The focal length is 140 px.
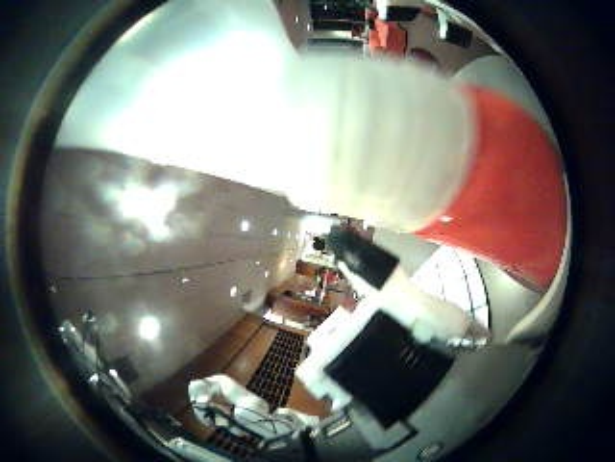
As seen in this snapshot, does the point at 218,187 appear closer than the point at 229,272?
Yes

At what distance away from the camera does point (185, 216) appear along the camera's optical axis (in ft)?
6.139

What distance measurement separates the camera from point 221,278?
2.943m

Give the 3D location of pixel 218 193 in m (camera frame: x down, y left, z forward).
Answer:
(-0.625, 1.627, 2.443)

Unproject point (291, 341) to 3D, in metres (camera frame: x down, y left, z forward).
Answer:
(3.285, 0.431, 3.556)

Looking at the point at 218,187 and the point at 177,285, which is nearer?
the point at 177,285

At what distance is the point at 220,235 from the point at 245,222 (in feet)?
2.612

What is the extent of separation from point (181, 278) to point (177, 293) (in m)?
0.287

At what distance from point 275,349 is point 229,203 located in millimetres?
3835

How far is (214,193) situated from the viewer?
2.360 metres

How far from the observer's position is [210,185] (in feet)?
7.301

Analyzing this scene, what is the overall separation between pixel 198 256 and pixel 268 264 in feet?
9.793

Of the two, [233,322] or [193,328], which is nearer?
[193,328]

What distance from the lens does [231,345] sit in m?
2.845

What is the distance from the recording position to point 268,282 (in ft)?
17.550

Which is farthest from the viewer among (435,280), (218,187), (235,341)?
(235,341)

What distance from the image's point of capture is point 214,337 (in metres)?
2.712

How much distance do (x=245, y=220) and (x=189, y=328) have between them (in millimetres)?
2686

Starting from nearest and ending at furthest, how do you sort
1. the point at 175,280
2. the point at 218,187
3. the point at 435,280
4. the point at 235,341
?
the point at 435,280, the point at 175,280, the point at 218,187, the point at 235,341

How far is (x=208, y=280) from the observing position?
8.341 ft

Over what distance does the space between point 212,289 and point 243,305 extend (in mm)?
1648

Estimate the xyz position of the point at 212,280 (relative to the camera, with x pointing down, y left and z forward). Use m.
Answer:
(1.101, 1.955, 2.651)

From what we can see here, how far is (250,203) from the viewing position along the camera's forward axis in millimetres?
3441
